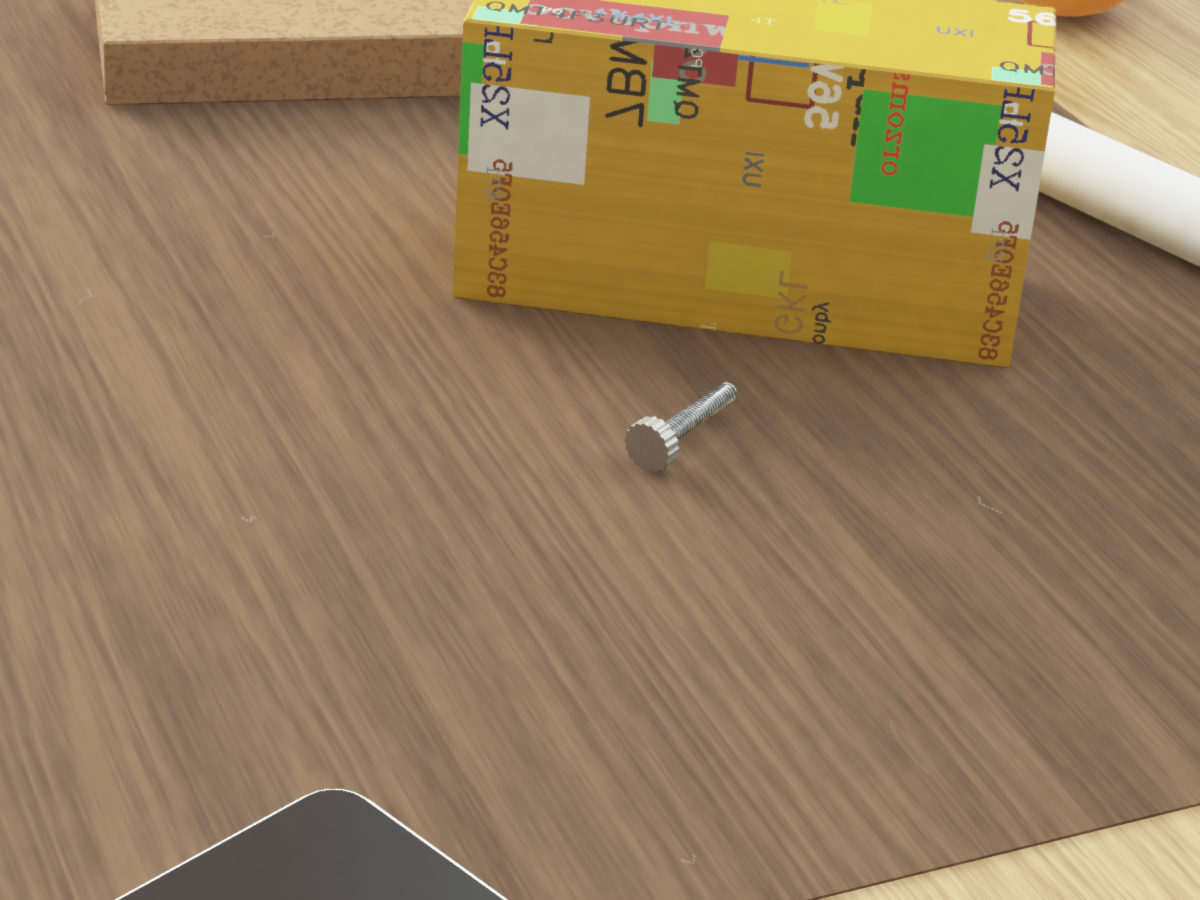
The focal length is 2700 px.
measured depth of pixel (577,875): 57.9 centimetres
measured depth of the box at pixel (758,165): 75.7 centimetres
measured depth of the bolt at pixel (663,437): 71.1 centimetres
